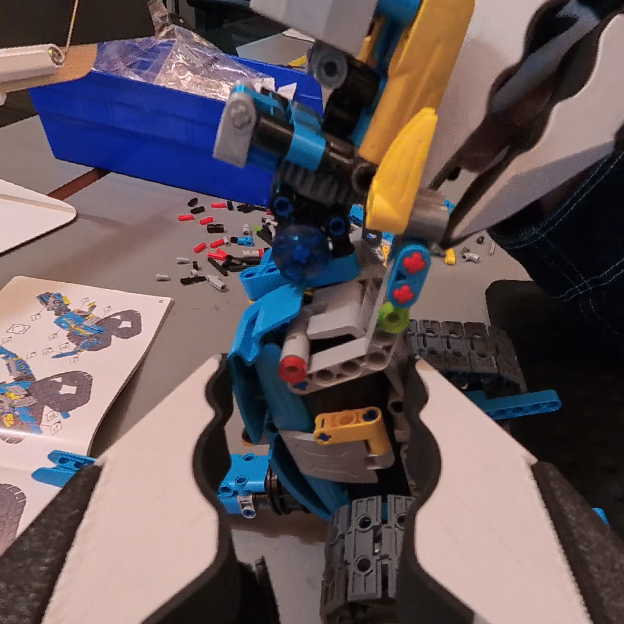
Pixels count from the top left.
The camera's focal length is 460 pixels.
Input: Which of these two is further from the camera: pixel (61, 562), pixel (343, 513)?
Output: Pixel (343, 513).
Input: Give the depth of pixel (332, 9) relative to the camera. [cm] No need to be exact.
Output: 11 centimetres.
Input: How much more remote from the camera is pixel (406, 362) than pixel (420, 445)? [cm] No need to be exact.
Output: 4 centimetres.
